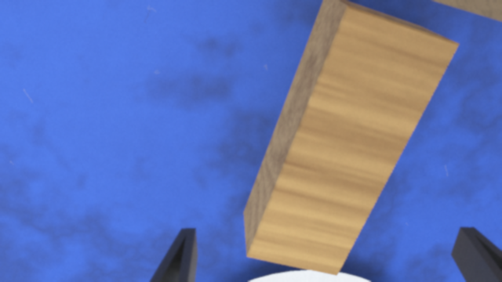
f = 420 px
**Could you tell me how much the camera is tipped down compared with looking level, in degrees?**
64 degrees

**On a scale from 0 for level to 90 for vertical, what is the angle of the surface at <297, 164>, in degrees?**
0 degrees

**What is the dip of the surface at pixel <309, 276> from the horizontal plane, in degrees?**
26 degrees

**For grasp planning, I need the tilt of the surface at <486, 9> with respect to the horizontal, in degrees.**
90 degrees

